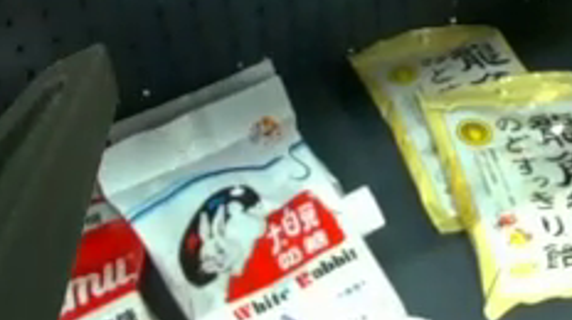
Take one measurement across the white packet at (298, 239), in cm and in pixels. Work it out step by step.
Real size ≈ 14.0 cm
Endpoints: (177, 301), (371, 203)
Size in the image = √((371 − 177)² + (301 − 203)²) = 217 px
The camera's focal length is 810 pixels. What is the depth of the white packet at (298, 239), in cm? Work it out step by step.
Distance = focal length × real size ÷ size in the image = 810 × 14.0 ÷ 217 = 52.3 cm
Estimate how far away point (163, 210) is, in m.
0.519
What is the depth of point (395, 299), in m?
0.517
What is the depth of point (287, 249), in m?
0.511
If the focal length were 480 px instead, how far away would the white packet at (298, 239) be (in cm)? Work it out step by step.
Distance = focal length × real size ÷ size in the image = 480 × 14.0 ÷ 217 = 31.0 cm
